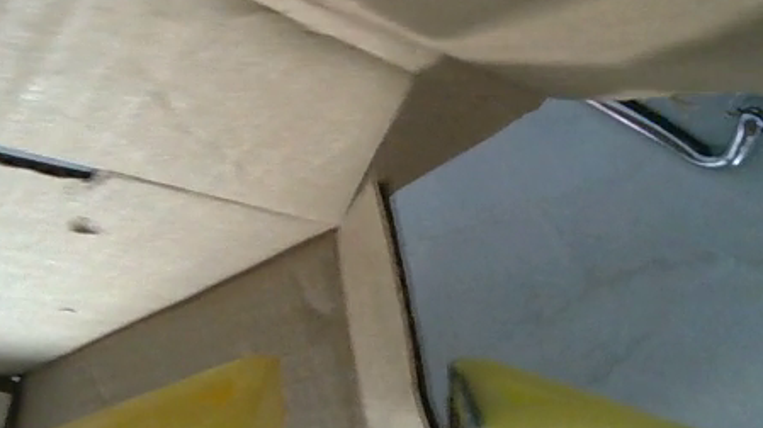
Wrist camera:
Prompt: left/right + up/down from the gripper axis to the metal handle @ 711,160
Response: right 14.3 cm, down 5.5 cm

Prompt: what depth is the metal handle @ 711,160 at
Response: 27.1 cm

